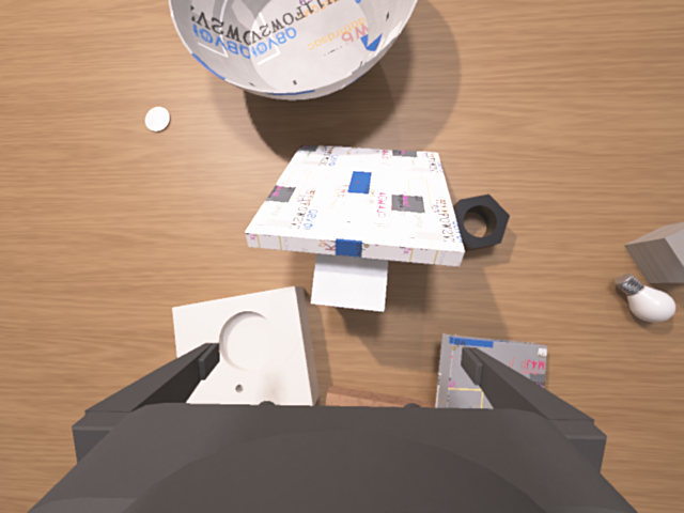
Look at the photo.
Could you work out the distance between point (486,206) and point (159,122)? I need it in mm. 296 millimeters
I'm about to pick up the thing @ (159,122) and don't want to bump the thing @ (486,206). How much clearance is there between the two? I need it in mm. 267 millimeters
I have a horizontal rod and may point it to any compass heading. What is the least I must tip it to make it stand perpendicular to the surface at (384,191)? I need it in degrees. 46°
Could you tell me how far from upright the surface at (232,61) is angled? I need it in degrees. 36°
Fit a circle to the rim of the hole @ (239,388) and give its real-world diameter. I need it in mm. 6 millimeters
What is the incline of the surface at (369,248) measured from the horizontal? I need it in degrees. 45°
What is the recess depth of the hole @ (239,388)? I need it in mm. 8 millimeters
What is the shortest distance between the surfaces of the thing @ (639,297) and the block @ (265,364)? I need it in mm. 233 millimeters
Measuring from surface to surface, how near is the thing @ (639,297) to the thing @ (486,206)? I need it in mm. 89 millimeters
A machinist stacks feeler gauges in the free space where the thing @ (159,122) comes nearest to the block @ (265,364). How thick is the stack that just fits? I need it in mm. 165 millimeters
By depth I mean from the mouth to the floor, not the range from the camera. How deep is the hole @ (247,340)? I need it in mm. 7 millimeters
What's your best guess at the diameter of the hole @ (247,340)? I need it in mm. 44 millimeters
